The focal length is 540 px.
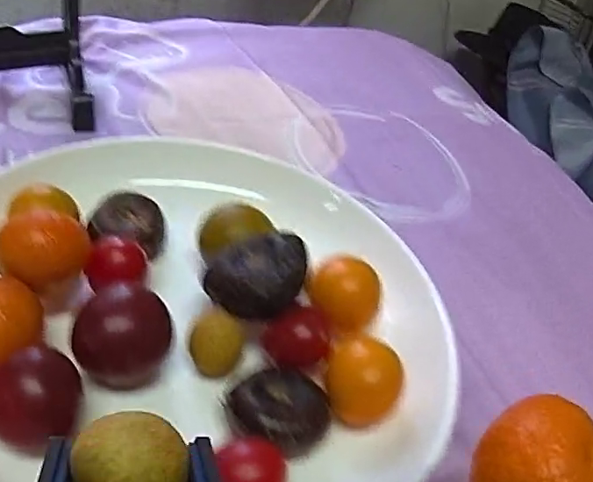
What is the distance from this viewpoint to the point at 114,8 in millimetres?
986

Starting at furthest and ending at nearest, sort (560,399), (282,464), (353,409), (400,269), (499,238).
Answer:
(499,238)
(400,269)
(353,409)
(282,464)
(560,399)

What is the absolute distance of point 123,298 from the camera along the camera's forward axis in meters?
0.201

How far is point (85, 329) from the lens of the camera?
0.628ft

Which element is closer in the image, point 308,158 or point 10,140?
point 10,140

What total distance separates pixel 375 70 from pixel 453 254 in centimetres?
27.7

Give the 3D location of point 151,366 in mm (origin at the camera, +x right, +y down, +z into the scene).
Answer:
(-57, 50, 204)

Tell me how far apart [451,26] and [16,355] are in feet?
4.575

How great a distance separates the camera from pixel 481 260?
357 millimetres

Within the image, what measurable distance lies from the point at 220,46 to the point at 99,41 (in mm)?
123

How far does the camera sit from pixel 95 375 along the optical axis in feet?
0.641

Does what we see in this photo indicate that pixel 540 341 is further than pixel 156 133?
No

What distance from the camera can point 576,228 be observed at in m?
0.437

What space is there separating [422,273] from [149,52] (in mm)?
351

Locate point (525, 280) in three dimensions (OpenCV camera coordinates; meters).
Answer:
(0.162, 0.021, 0.354)

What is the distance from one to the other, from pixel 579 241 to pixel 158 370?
1.228ft

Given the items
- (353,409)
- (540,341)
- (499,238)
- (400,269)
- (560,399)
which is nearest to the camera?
(560,399)

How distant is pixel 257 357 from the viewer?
0.799 feet

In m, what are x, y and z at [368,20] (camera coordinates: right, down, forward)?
(0.200, -0.519, 1.212)

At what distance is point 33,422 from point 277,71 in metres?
0.411

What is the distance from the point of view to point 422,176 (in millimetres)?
417

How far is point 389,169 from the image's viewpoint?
0.411m

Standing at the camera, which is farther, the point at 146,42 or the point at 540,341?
the point at 146,42
